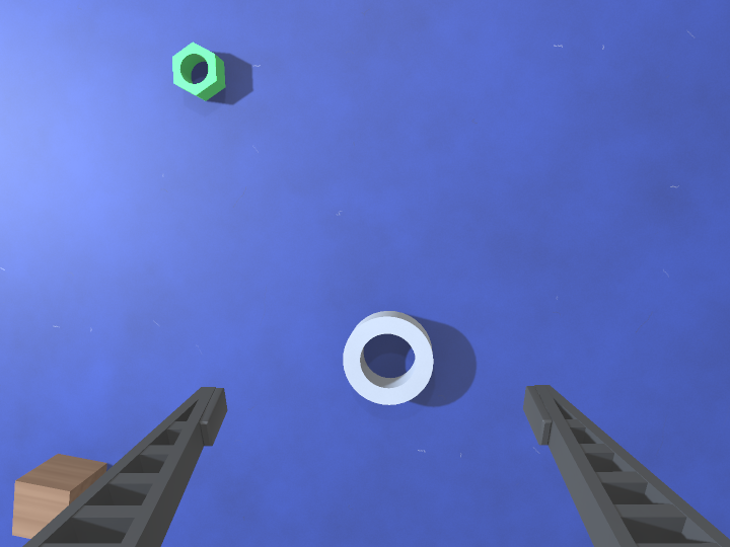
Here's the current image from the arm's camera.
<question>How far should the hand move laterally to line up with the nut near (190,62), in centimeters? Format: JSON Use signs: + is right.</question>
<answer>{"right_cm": -10.8}</answer>
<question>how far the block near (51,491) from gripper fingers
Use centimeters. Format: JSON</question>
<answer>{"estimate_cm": 26.6}</answer>
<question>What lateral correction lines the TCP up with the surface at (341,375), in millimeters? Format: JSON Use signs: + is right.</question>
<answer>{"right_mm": -19}</answer>
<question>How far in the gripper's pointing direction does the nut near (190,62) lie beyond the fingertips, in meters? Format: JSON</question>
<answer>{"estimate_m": 0.202}</answer>
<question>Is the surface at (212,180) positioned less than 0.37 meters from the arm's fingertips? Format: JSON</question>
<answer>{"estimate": true}</answer>
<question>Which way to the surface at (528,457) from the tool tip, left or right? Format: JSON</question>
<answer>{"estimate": "right"}</answer>
